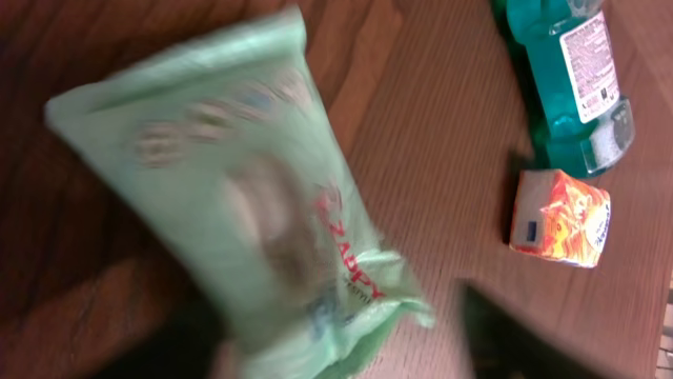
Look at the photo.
claw tip to the small orange snack packet distance = 6.8 inches.
end effector advance needed to reach the bottle = 5.4 inches.
the green pouch distance from viewpoint = 4.1 inches.
the green pouch lateral side vs the fingertips = Left.
the bottle side relative to gripper (left/right) = Right.
